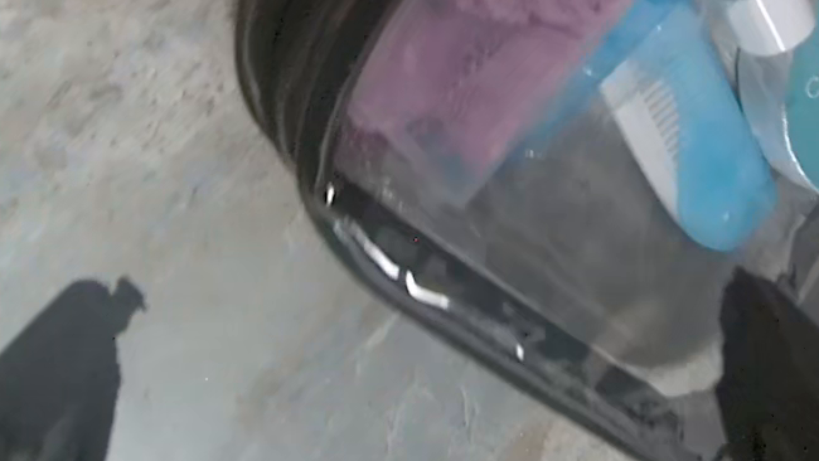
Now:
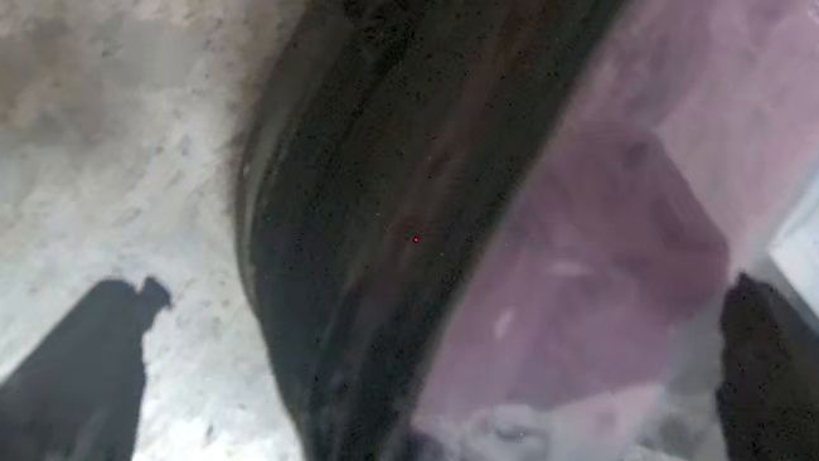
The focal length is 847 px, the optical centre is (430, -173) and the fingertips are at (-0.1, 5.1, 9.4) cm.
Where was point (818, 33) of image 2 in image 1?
out of view
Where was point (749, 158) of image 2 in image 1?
out of view
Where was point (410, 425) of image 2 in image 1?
[345, 109]
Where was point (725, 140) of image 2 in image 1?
out of view
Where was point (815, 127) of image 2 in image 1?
out of view
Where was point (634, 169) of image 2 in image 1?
out of view
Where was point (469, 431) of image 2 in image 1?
[389, 127]
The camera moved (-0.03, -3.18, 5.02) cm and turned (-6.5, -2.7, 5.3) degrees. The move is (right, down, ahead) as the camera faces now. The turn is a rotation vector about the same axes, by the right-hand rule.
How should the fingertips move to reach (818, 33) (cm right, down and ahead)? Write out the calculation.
In image 1: out of view, so can't triangulate
Depth: about 9.6 cm
Right of the camera = (x - centre x) * depth / focal length = (818 - 430) * 9.6 / 847 = 4.4 cm
Down from the camera = (y - centre y) * depth / focal length = (33 - (-173)) * 9.6 / 847 = 2.3 cm
From the fingertips = (right, down, depth) - fingertips = (4.4, 2.3, 9.6) - (-0.1, 5.1, 9.4) = (4.5, -2.8, 0.2) cm
Between the fingers? no
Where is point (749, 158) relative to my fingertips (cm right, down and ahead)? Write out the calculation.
In image 1: out of view, so can't triangulate
Depth: about 9.4 cm
Right of the camera: about 3.6 cm
Down from the camera: about 3.4 cm
From the fingertips = (right, down, depth) - fingertips = (3.6, 3.4, 9.4) - (-0.1, 5.1, 9.4) = (3.7, -1.7, 0.0) cm
Between the fingers? maybe
